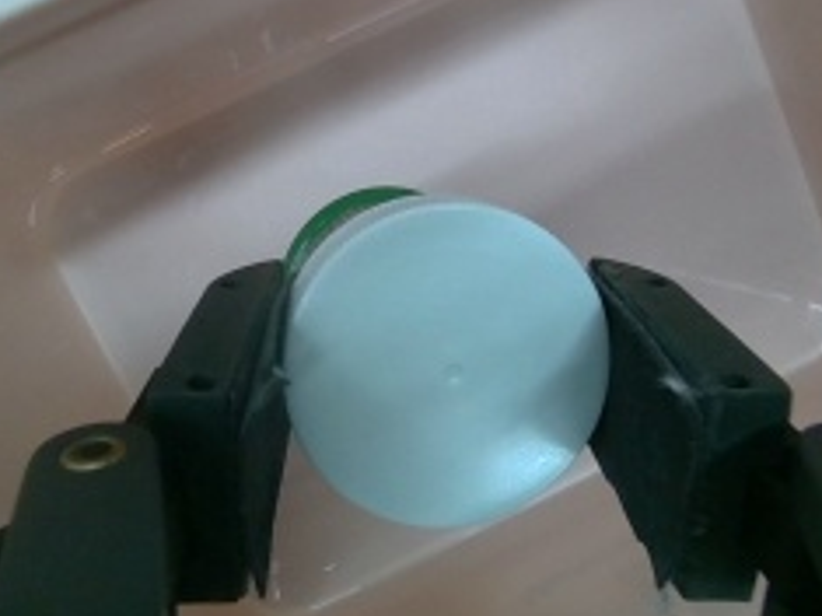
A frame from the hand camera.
Q1. Give your best guess for how wide the white round cap @ (449, 351) is. Answer in a sentence.
A1. The real width of the white round cap @ (449, 351) is roughly 1.5 inches.

Q2. please estimate depth for the white round cap @ (449, 351)
Answer in a sentence.
A2. The distance from the camera to the white round cap @ (449, 351) is 3.5 inches.

